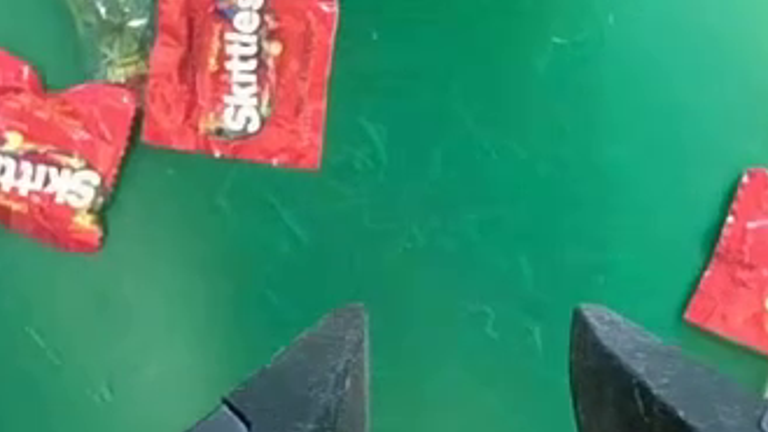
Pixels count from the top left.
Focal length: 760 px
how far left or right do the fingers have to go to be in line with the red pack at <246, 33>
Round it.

left: 8 cm

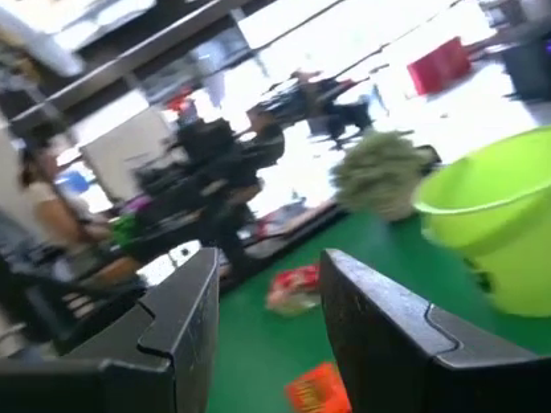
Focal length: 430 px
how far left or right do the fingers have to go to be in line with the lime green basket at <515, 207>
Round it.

right: 19 cm

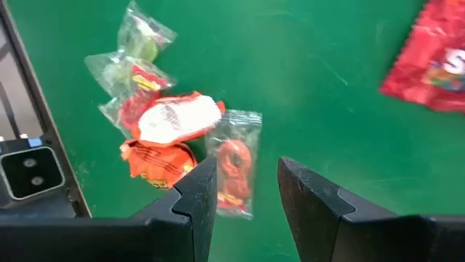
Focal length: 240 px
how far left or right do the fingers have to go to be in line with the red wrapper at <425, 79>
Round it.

right: 9 cm

